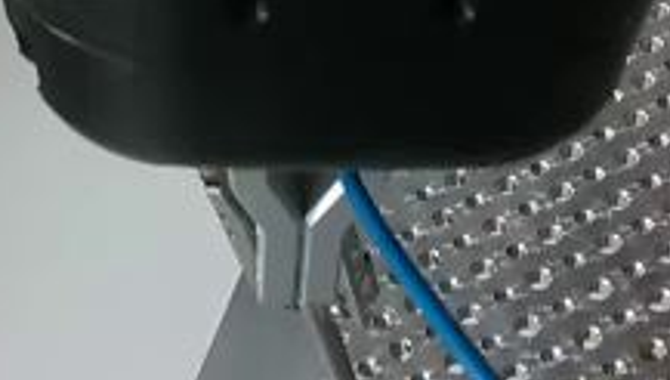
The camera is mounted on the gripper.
Work out how far pixel column 495, row 276 is from the camera's viewpoint.
Answer: 35.5 centimetres
Determine whether pixel column 563, row 285 is positioned farther from the camera than pixel column 57, row 363. (Y/N)
Answer: N
depth of pixel column 517, row 261
Answer: 35.7 centimetres
What's the z-distance of pixel column 458, row 369 from the camera?
Answer: 34.1 centimetres
Say how far pixel column 495, row 276 is from pixel column 162, row 217.
Answer: 93.5 centimetres
the camera and pixel column 162, row 217 less than 300 centimetres apart? (Y/N)
Answer: Y
Looking at this photo, what's the depth of pixel column 106, row 285?
Answer: 119.6 centimetres
